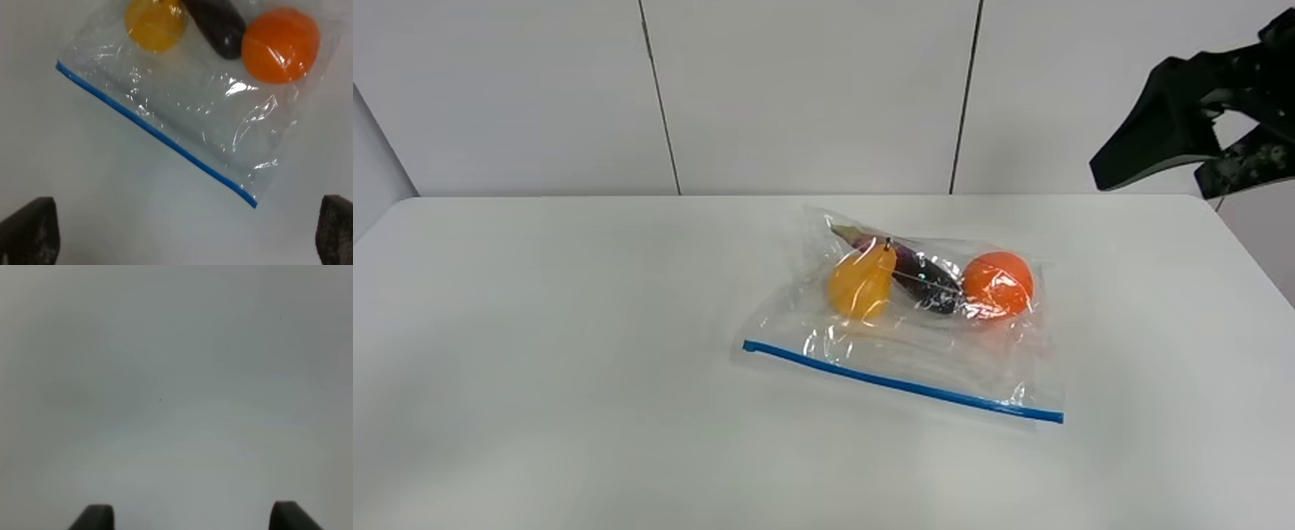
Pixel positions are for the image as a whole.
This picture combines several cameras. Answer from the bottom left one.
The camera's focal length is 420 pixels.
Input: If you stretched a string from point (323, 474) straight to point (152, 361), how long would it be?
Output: 184 millimetres
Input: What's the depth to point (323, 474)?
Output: 366 millimetres
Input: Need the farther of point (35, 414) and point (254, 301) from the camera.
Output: point (254, 301)
